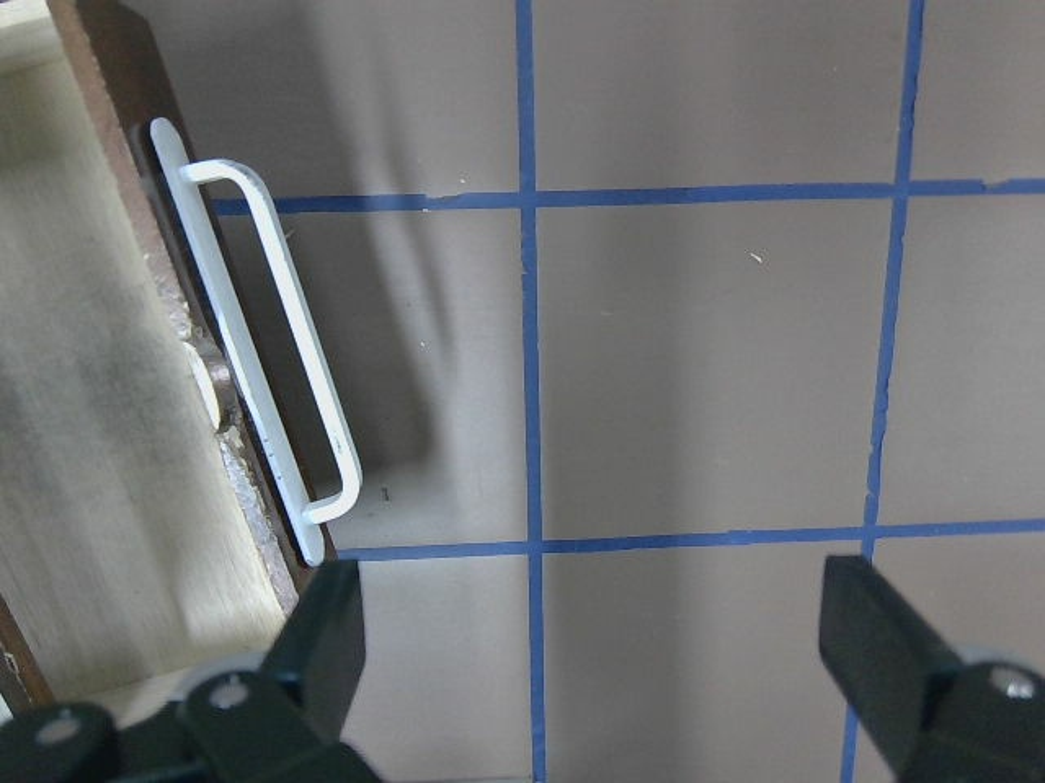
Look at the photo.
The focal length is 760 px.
> How much is the width of the handle at <183, 175>?
(A) 1.9 cm
(B) 3.8 cm
(B) 3.8 cm
> What is the longest dimension of the handle at <183, 175>?
(A) 7.7 cm
(B) 16.6 cm
(C) 11.3 cm
(B) 16.6 cm
